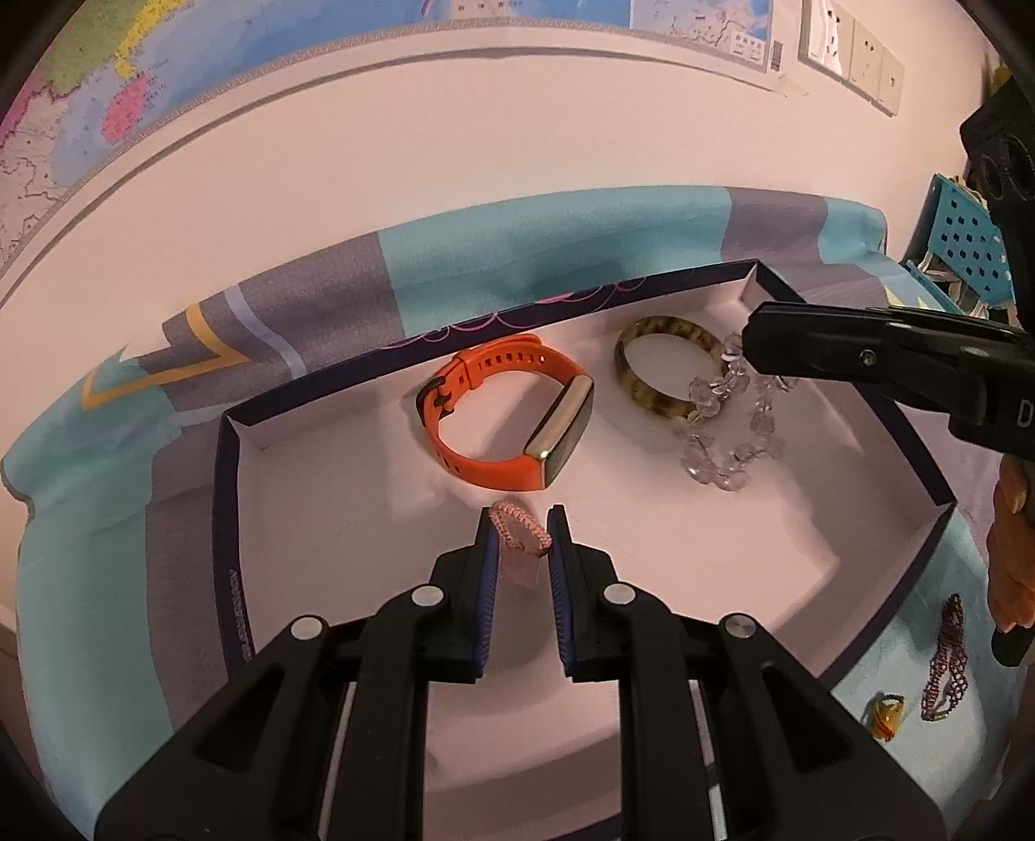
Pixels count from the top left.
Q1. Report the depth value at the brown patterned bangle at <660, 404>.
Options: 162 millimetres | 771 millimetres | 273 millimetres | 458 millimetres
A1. 162 millimetres

